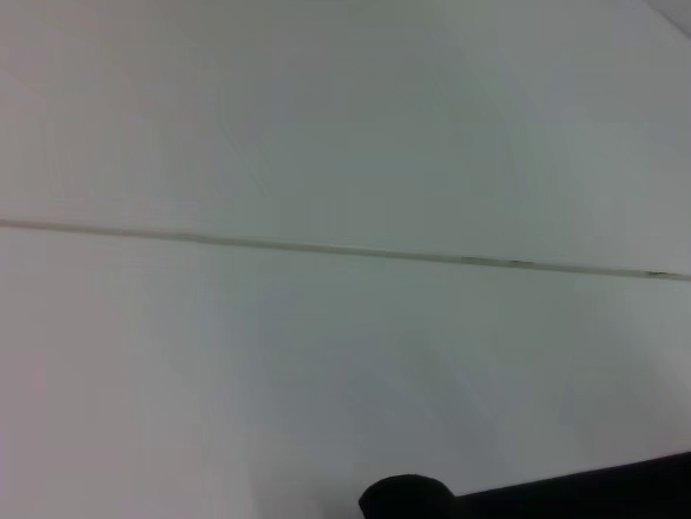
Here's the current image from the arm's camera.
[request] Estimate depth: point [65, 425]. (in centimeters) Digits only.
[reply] 20.2
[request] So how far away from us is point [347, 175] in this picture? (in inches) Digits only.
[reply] 13.9
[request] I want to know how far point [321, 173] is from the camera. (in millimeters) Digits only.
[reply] 345
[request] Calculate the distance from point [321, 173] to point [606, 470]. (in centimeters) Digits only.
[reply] 17.8
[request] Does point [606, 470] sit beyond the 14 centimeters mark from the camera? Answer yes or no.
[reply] Yes
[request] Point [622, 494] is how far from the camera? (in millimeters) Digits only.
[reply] 256
